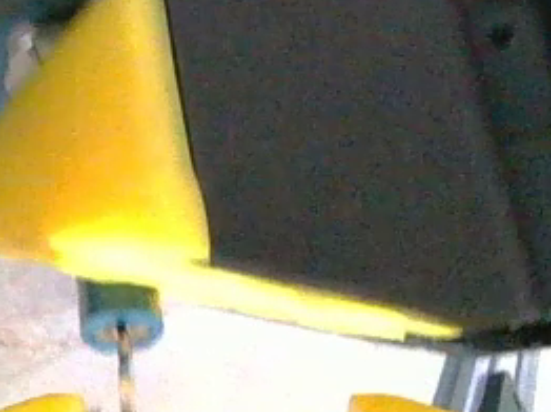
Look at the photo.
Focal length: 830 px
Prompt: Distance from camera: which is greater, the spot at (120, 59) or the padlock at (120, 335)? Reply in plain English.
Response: The padlock at (120, 335) is farther.

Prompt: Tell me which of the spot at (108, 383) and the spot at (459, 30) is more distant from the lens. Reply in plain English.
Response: The spot at (108, 383).

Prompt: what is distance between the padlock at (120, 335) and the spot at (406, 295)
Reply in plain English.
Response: approx 4.6 centimetres

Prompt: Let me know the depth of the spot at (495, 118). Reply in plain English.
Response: 9.5 centimetres.

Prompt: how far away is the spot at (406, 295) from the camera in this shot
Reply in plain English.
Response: Somewhere near 8.7 centimetres.

